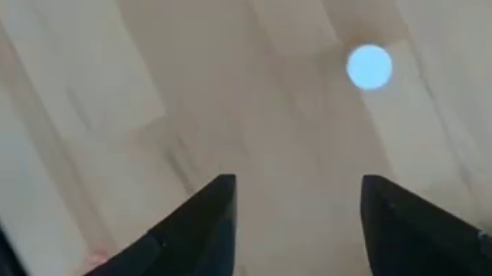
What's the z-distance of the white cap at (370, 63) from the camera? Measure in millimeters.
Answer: Approximately 269 mm.
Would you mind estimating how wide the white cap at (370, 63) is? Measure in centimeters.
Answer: Just about 2.5 cm.
